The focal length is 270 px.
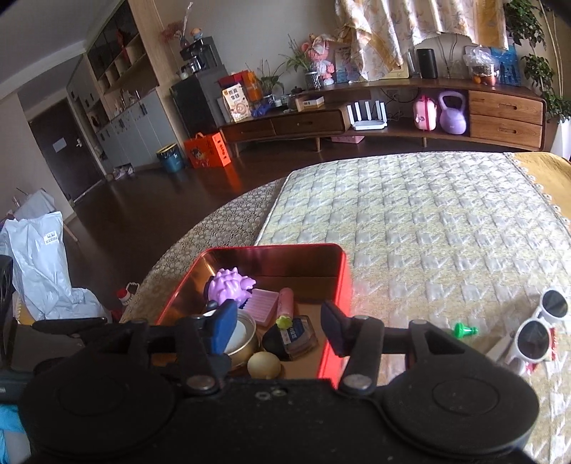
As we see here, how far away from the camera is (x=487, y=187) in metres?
0.351

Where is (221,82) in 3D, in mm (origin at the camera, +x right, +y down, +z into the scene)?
(-535, -1466, 2051)

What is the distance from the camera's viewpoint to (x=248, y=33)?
171.2 cm

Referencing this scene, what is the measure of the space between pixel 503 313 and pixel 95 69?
4.643m

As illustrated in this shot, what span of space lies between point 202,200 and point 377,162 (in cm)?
160.5

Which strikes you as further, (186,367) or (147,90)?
(147,90)

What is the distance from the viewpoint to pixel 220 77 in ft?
6.760

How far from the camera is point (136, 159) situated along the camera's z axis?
11.004 ft

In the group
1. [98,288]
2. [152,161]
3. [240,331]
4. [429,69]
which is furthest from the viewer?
[152,161]

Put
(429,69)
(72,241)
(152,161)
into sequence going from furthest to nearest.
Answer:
(152,161) → (72,241) → (429,69)

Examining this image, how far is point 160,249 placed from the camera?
5.142 feet

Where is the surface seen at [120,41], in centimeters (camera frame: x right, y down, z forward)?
(-189.7, -239.1, 201.0)

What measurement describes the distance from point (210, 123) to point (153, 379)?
2521 millimetres

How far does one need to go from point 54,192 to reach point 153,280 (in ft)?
13.731

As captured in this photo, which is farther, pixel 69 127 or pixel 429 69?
pixel 69 127

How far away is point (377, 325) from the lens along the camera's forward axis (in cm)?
8.7

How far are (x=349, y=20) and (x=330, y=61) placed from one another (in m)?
0.425

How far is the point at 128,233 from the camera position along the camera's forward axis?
1942mm

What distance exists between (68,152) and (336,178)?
524.5 centimetres

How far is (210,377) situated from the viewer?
0.188 ft

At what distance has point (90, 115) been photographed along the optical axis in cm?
341.0

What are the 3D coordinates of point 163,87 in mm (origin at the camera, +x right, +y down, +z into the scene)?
(-1245, -1670, 2279)
